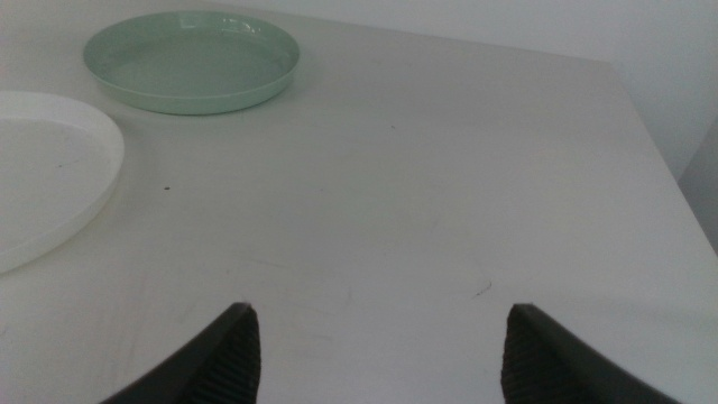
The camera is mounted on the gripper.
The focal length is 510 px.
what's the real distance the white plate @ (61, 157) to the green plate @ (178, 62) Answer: approximately 16.7 centimetres
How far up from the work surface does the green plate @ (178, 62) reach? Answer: approximately 1.9 centimetres
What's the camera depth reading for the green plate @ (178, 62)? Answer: approximately 47.7 centimetres
